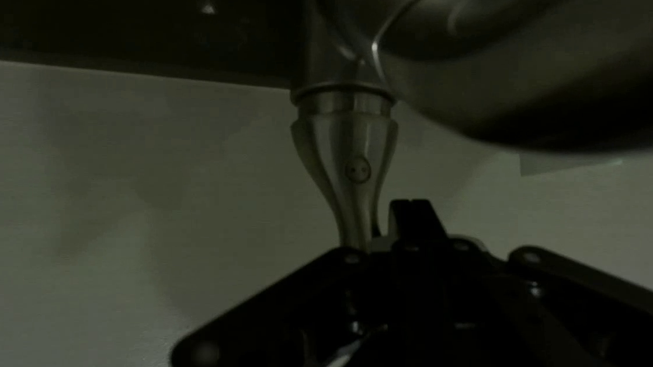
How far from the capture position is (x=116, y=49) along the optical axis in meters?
0.27

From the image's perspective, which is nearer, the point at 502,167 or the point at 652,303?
the point at 652,303

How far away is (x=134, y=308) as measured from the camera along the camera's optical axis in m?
0.27

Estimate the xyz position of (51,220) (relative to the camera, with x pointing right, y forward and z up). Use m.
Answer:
(-0.168, 0.265, -0.023)

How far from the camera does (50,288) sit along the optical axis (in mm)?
262

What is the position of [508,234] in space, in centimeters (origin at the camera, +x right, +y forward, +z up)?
(14.0, 32.6, -3.9)

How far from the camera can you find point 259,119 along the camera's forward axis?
294 mm

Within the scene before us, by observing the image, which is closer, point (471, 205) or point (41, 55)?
point (41, 55)

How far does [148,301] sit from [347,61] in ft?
0.65

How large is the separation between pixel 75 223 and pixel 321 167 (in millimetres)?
183

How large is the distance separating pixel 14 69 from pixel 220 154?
0.431 feet

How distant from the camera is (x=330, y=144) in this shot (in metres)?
0.17

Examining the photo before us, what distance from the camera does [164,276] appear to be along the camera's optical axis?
10.83 inches

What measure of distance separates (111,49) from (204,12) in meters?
0.06

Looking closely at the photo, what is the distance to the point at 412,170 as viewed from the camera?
0.32m

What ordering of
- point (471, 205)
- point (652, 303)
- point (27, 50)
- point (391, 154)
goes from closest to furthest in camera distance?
point (652, 303) < point (391, 154) < point (27, 50) < point (471, 205)

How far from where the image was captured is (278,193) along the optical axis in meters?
0.29

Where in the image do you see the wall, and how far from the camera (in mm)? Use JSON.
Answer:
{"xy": [103, 238], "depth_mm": 270}
